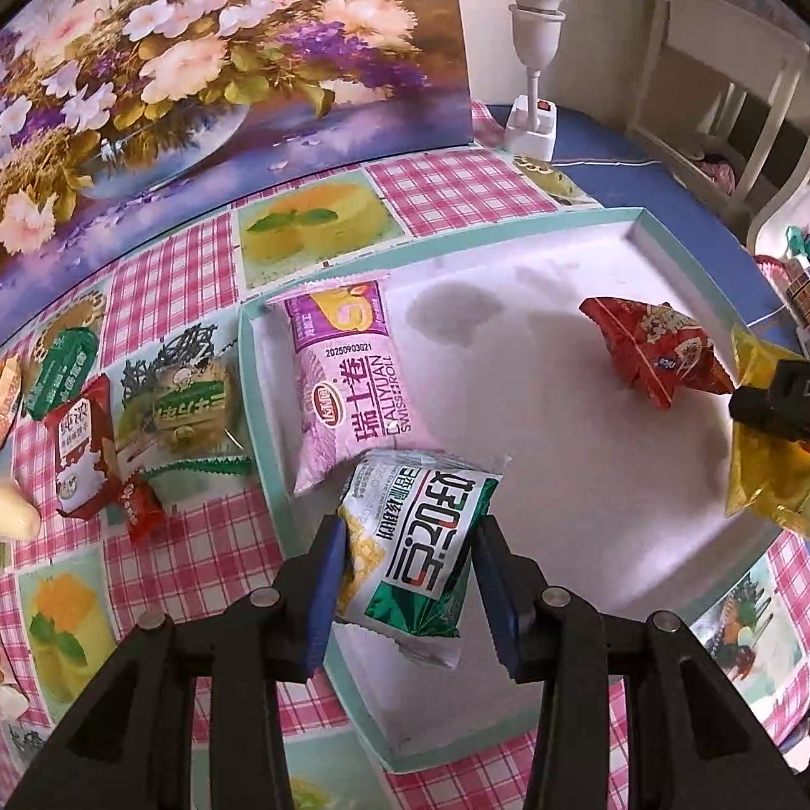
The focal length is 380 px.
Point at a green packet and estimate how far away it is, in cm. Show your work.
Location: (412, 507)
Endpoints: (349, 538), (469, 566)
Size in pixels = √((469 - 349)² + (566 - 538)²) = 123 px
Actual size ≈ 3.7 cm
Distance from the camera = focal length · actual size / size in pixels = 380 · 3.7 / 123 = 11.4 cm
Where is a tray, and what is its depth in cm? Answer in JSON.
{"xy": [612, 490], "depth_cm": 16.7}
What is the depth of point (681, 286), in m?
0.21
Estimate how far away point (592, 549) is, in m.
0.16
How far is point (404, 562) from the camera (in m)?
0.11
